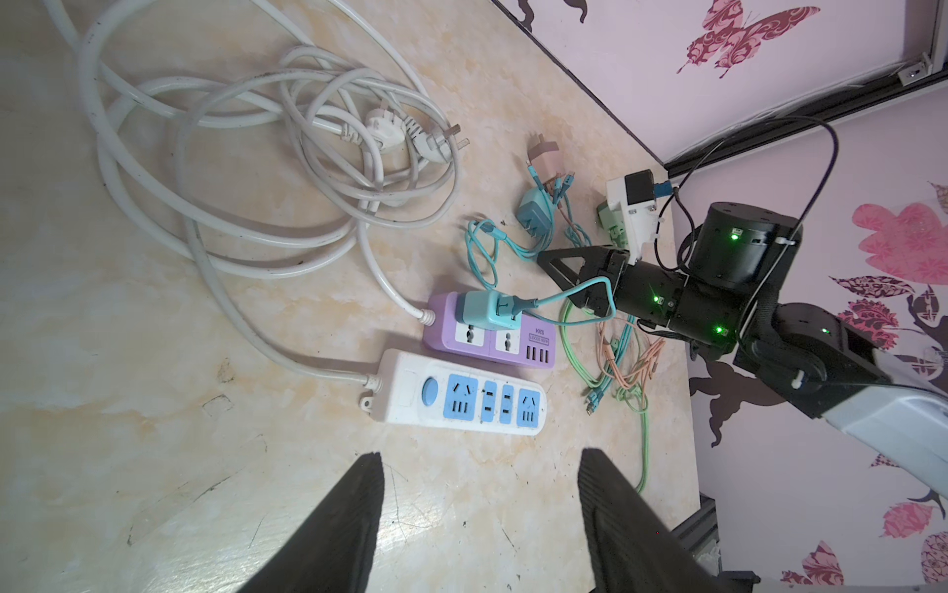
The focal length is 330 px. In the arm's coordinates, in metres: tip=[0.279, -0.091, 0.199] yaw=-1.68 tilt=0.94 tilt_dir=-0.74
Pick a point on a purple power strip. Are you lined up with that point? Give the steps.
Purple power strip: pixel (525, 347)
Going straight down, the gripper lands at: (307, 412)
Offset right in the picture ≈ 0.200 m
Offset up in the picture ≈ 0.048 m
Picture right, in the arm's axes = (cos(yaw), sin(yaw)) = (cos(-1.68), sin(-1.68)) = (-0.109, -0.994)
Picture up, in the arm's axes = (-sin(yaw), cos(yaw)) = (0.994, -0.109)
Move = offset right × picture right + offset up × picture up = 0.200 × (-0.109, -0.994) + 0.048 × (0.994, -0.109) = (0.026, -0.204) m
Target = tip + move = (0.279, -0.091) + (0.026, -0.204) = (0.305, -0.295) m
Distance to move = √(0.026² + (-0.204)²) = 0.206 m
Lined up (within 0.02 m)? 0.206 ≥ 0.02, so no
